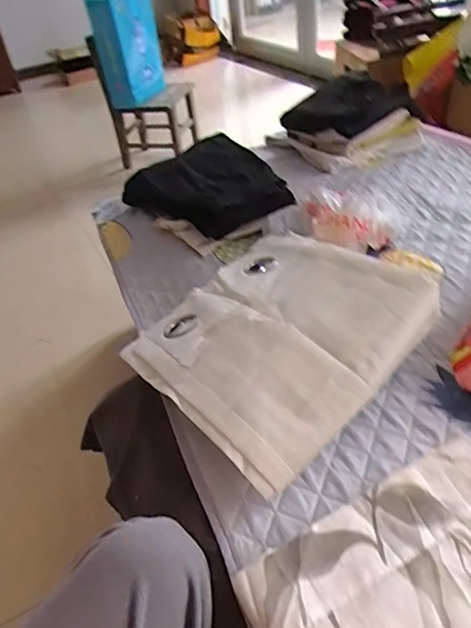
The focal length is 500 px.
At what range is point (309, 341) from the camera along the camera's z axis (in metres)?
0.59

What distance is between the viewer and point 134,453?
669 millimetres

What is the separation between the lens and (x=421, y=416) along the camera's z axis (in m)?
0.63

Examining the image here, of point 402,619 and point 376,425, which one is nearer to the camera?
point 402,619

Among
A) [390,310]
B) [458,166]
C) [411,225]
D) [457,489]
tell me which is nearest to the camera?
[457,489]

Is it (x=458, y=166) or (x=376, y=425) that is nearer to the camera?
(x=376, y=425)

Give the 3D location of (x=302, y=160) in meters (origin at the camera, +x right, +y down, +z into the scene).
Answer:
(0.161, -0.368, 1.203)

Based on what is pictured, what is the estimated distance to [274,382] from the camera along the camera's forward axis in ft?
1.89

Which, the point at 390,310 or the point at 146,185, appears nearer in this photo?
the point at 390,310

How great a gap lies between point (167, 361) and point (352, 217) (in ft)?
1.31

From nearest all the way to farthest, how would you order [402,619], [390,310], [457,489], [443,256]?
[402,619] < [457,489] < [390,310] < [443,256]

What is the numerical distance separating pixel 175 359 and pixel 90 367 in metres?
0.69

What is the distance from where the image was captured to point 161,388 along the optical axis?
2.124ft

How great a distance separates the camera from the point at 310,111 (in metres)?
1.22

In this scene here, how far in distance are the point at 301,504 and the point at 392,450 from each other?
0.13m

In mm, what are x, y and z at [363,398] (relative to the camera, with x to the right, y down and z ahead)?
(143, 94, 561)

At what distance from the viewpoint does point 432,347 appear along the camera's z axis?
71.4cm

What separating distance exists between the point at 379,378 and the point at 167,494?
0.29 meters

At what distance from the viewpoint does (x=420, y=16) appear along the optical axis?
198.8 cm

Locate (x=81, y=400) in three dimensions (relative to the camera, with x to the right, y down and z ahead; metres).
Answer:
(-0.382, 0.213, 1.247)

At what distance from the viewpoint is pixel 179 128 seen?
2.46m

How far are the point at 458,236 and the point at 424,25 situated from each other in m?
1.48

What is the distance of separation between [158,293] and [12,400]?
2.003ft
